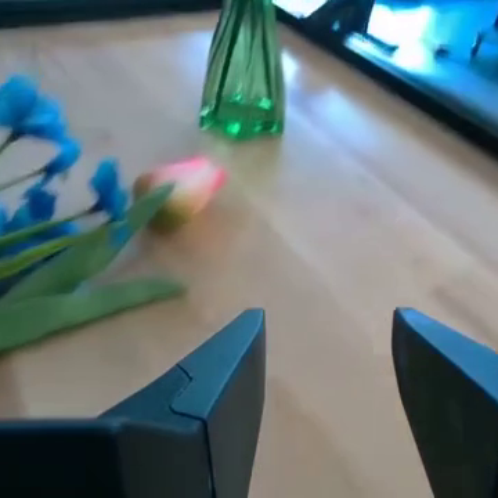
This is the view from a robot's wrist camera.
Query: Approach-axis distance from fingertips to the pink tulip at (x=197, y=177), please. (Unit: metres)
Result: 0.129 m forward.
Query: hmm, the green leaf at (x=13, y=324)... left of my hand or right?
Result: Should be left.
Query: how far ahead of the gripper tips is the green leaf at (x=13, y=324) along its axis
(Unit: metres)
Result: Roughly 0.055 m.
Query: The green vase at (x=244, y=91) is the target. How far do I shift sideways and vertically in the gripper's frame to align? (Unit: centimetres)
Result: You'd move 4.4 cm to the left and 5.0 cm up.
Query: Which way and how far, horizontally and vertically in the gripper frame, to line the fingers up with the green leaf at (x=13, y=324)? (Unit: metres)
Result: In the end effector's frame, pointing the fingers straight at the green leaf at (x=13, y=324) calls for a shift of 0.119 m to the left and 0.032 m down.
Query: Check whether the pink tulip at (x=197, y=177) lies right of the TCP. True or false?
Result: False
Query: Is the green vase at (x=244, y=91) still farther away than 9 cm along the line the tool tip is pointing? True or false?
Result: True
